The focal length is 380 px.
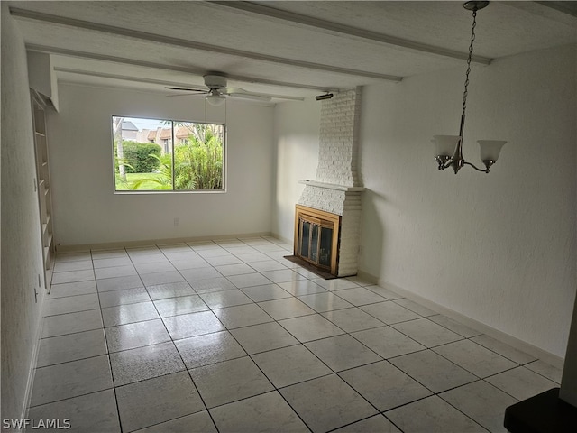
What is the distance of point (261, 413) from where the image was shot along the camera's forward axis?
7.39ft

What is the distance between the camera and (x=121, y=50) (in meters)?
3.34

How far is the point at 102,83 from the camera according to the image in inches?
205

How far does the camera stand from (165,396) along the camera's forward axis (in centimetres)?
238

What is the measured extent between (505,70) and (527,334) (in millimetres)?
2159

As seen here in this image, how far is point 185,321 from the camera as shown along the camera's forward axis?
135 inches

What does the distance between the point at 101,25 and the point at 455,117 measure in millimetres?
3053

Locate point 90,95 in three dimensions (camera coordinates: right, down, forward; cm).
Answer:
(-285, -175, 548)

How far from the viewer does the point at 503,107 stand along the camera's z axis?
316 cm

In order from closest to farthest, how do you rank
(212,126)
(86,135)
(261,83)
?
(261,83) → (86,135) → (212,126)

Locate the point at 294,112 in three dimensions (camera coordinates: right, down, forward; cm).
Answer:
(10, -172, 629)

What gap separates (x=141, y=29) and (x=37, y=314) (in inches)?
93.4

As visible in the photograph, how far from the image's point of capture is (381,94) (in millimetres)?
4434

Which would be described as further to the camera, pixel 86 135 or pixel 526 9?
pixel 86 135

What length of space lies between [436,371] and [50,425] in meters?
2.49

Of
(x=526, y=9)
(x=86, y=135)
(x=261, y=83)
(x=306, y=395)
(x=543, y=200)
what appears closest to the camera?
(x=526, y=9)

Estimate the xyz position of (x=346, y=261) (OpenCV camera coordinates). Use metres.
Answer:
(0.75, 0.58, 4.90)

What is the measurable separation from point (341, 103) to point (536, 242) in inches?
114

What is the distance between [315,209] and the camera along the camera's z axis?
5266 mm

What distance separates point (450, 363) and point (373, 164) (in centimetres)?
247

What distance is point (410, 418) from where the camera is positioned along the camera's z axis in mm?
2270

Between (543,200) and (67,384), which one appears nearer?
(67,384)

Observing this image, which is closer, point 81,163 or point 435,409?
point 435,409
